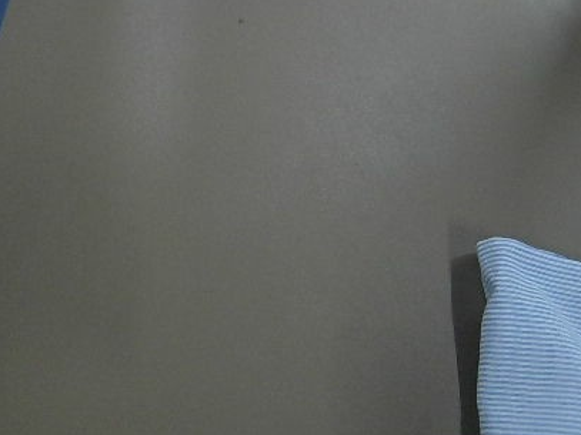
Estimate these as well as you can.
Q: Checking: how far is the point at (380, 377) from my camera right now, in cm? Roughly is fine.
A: I'd say 30 cm.
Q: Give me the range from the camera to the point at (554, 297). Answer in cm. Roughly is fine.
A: The point at (554, 297) sits about 34 cm away.
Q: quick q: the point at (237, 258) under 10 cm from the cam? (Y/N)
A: N
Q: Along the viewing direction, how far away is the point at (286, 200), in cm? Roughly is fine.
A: Roughly 32 cm.
